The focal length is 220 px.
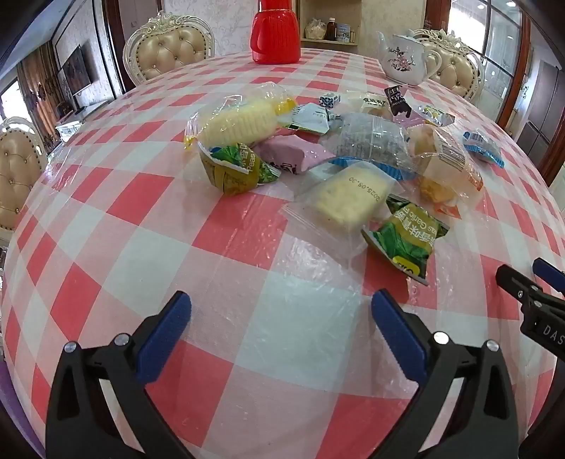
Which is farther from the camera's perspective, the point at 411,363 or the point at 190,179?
the point at 190,179

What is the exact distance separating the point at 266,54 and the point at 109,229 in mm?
566

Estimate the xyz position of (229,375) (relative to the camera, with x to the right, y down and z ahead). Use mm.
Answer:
(-27, 73, 92)

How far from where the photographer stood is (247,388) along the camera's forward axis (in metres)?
0.088

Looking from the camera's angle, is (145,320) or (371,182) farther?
(371,182)

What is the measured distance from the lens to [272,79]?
361 mm

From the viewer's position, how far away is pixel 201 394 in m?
0.084

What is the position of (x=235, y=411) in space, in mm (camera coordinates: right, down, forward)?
(-23, 90, 80)

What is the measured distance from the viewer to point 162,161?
0.197m

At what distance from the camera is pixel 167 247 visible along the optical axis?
0.449 ft

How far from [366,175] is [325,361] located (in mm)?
124

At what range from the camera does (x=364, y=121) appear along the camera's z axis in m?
0.173

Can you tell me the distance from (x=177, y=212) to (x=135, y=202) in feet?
0.175

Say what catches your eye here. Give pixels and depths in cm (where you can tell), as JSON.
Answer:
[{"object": "pink checked table", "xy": [169, 226], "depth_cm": 14.7}, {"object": "pink packet", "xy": [292, 153], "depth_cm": 15.7}, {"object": "yellow wafer pack", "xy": [236, 121], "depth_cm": 15.2}, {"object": "white flowered teapot", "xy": [405, 61]}, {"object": "clear cracker pack", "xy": [349, 196]}, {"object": "red thermos", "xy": [275, 31]}]

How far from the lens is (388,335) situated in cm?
8.6

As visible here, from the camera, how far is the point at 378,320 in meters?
0.100

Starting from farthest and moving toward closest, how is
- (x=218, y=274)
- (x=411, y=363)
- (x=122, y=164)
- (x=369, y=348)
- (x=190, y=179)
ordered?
1. (x=122, y=164)
2. (x=190, y=179)
3. (x=218, y=274)
4. (x=369, y=348)
5. (x=411, y=363)

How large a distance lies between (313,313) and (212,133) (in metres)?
0.144
